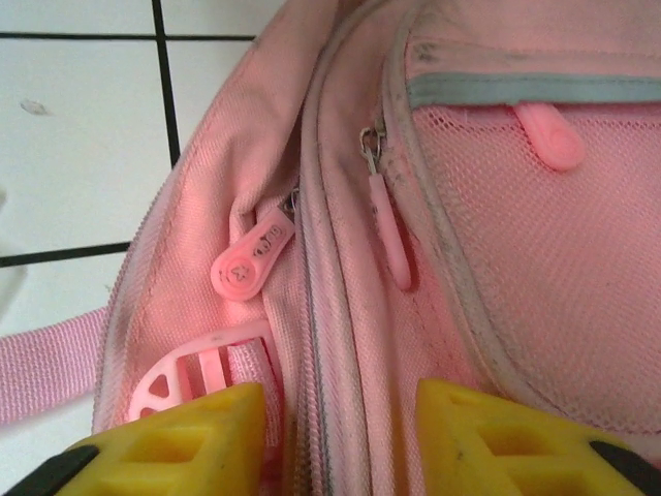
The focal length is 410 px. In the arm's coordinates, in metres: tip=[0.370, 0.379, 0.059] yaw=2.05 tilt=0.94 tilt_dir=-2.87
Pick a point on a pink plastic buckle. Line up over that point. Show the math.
Pink plastic buckle: at (150, 398)
Going straight down, the gripper lands at: (339, 402)
Gap right in the picture: about -0.040 m
Gap up in the picture: about 0.001 m
Picture right, in the arm's axes = (cos(yaw), sin(yaw)) = (cos(2.05), sin(2.05)) = (-0.461, 0.887)
Picture up, in the arm's axes = (-sin(yaw), cos(yaw)) = (-0.887, -0.461)
Move = gap right * picture right + gap up * picture up = -0.040 * (-0.461, 0.887) + 0.001 * (-0.887, -0.461) = (0.018, -0.036) m
Target = tip + move = (0.370, 0.379) + (0.018, -0.036) = (0.388, 0.343) m
Distance to move = sqrt(0.018^2 + (-0.036)^2) = 0.040 m
Lined up already (within 0.02 m)? 0.040 >= 0.02, so no
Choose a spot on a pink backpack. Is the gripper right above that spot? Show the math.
Pink backpack: at (411, 193)
Going straight down, the gripper lands at: (339, 402)
Gap right in the picture: about 0.015 m
Gap up in the picture: about 0.047 m
Picture right, in the arm's axes = (cos(yaw), sin(yaw)) = (cos(2.05), sin(2.05)) = (-0.461, 0.887)
Picture up, in the arm's axes = (-sin(yaw), cos(yaw)) = (-0.887, -0.461)
Move = gap right * picture right + gap up * picture up = 0.015 * (-0.461, 0.887) + 0.047 * (-0.887, -0.461) = (-0.049, -0.008) m
Target = tip + move = (0.370, 0.379) + (-0.049, -0.008) = (0.321, 0.371) m
Distance to move = sqrt((-0.049)^2 + (-0.008)^2) = 0.050 m
Lined up (within 0.02 m)? 0.050 >= 0.02, so no
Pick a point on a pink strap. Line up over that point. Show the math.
Pink strap: at (46, 362)
Going straight down, the gripper lands at: (339, 402)
Gap right in the picture: about -0.079 m
Gap up in the picture: about 0.015 m
Picture right, in the arm's axes = (cos(yaw), sin(yaw)) = (cos(2.05), sin(2.05)) = (-0.461, 0.887)
Picture up, in the arm's axes = (-sin(yaw), cos(yaw)) = (-0.887, -0.461)
Move = gap right * picture right + gap up * picture up = -0.079 * (-0.461, 0.887) + 0.015 * (-0.887, -0.461) = (0.023, -0.077) m
Target = tip + move = (0.370, 0.379) + (0.023, -0.077) = (0.393, 0.302) m
Distance to move = sqrt(0.023^2 + (-0.077)^2) = 0.080 m
Lined up already (within 0.02 m)? 0.080 >= 0.02, so no
